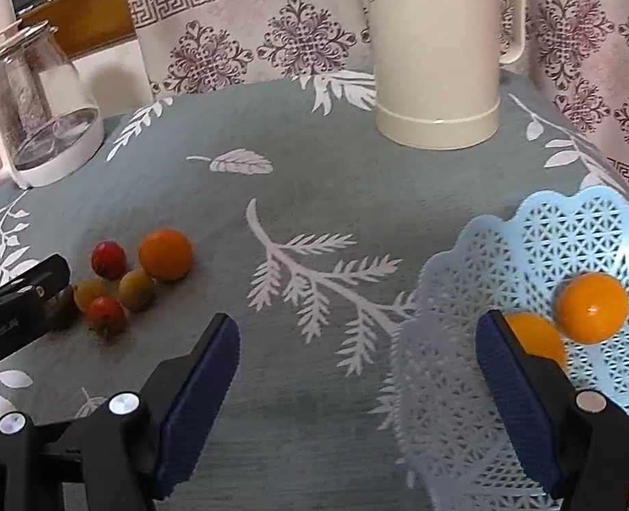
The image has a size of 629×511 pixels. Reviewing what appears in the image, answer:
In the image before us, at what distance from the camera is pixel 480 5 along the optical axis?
278mm

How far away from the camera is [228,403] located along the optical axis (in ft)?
0.698

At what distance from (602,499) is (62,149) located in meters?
0.569

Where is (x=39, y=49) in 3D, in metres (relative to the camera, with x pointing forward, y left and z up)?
(0.390, 0.347, 0.235)

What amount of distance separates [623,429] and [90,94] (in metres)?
0.616

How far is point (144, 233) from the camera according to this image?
33.6 centimetres

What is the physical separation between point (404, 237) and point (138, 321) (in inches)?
7.48

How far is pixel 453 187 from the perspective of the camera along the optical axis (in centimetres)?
31.1

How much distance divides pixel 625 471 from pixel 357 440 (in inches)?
5.81

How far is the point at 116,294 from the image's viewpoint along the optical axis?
0.292m

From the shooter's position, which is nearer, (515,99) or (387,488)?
(387,488)

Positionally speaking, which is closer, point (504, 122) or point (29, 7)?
point (504, 122)

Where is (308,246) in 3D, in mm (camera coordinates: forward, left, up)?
(289, 4, 6)

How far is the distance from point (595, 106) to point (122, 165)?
75.1 centimetres

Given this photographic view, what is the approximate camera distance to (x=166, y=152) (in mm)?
437

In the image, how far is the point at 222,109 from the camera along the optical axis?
49.1 centimetres

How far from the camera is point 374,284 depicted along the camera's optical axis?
256 millimetres

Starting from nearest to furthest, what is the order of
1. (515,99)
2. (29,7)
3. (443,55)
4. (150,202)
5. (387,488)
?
(387,488) → (443,55) → (150,202) → (515,99) → (29,7)

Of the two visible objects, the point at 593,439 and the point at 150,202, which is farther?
the point at 150,202

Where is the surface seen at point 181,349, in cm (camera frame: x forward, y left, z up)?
(24.4, 8.1, -5.8)

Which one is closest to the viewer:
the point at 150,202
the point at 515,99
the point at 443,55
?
the point at 443,55

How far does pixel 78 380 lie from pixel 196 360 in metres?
0.199

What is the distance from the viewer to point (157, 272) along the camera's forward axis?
0.910 feet
